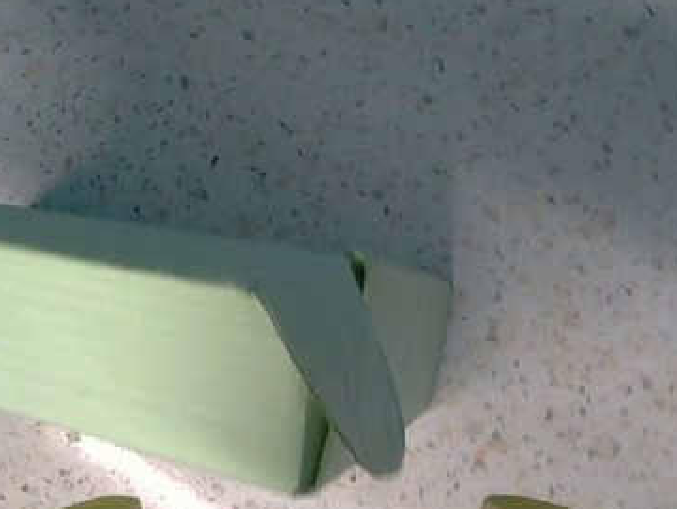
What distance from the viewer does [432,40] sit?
0.223 m

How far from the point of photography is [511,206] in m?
0.215

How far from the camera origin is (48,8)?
262 millimetres

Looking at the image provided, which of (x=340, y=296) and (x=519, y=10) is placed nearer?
(x=340, y=296)

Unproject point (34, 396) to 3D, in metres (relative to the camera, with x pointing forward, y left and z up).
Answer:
(0.135, 0.057, -0.027)

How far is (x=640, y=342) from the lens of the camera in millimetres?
204

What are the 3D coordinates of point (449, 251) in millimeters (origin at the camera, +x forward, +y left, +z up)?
(219, -32, 1)

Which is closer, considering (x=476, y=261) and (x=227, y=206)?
(x=476, y=261)

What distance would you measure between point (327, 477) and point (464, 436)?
99mm

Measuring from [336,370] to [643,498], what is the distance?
13.3cm

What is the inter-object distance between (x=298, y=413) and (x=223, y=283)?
0.024m

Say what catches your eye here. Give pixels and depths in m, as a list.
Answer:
- box (14,336): 0.135 m

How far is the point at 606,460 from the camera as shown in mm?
205

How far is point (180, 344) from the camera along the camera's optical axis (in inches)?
4.83

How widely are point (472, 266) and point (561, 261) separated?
0.024 meters

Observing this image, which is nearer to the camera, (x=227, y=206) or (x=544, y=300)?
(x=544, y=300)

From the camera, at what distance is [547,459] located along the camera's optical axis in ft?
0.685

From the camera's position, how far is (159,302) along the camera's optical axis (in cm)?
12.3
